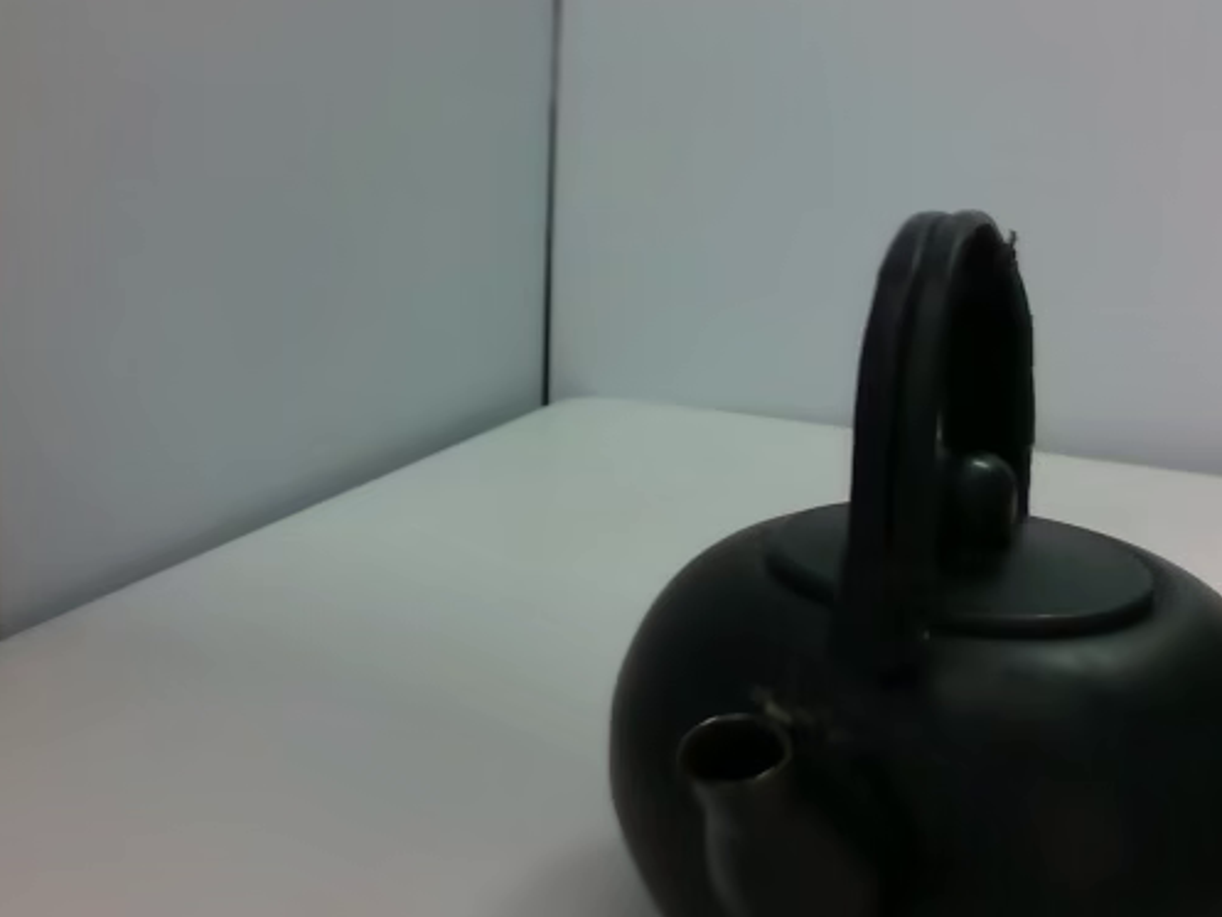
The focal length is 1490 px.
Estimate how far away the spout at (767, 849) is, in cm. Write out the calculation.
Physical span ≈ 2.0 cm
Edges: (715, 883), (822, 815)
Span in the image = sqrt((822 - 715)^2 + (883 - 815)^2) = 127 px
Distance from the camera = focal length * physical span / span in the image = 1490 * 2.0 / 127 = 23.5 cm
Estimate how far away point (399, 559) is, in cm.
55.1
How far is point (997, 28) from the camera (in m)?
0.66
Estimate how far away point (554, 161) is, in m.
0.77
